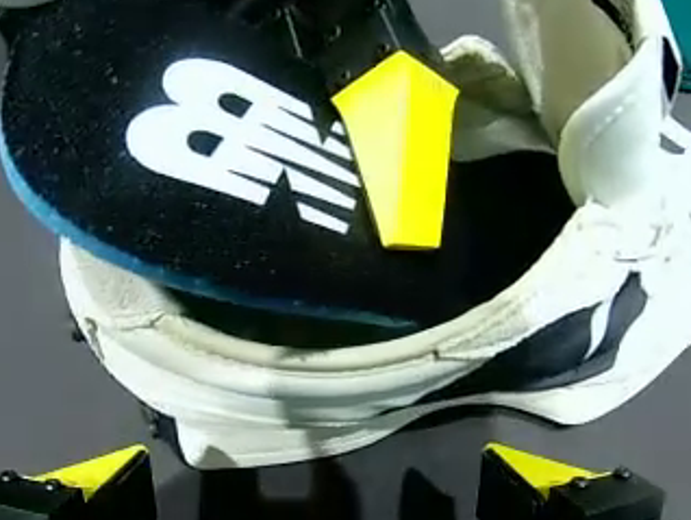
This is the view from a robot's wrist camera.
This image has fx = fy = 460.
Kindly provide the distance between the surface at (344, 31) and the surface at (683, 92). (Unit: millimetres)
362 millimeters
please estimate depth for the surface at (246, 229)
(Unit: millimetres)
69 millimeters
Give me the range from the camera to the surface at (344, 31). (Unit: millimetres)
100 millimeters
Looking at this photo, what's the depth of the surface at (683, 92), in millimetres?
296 millimeters
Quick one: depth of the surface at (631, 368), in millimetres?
156 millimeters
